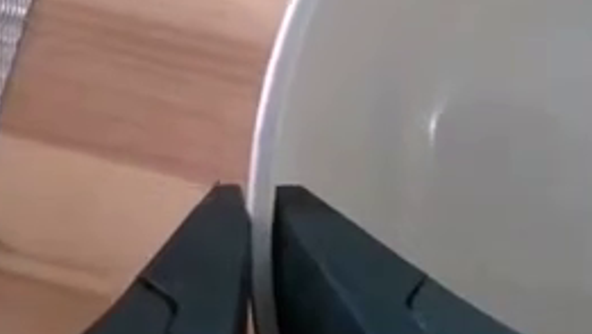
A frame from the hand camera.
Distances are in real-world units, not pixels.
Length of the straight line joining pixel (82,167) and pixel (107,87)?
1.8 centimeters
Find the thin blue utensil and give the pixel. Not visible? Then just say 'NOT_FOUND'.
NOT_FOUND
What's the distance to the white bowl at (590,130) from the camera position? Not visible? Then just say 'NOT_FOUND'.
14.6 centimeters
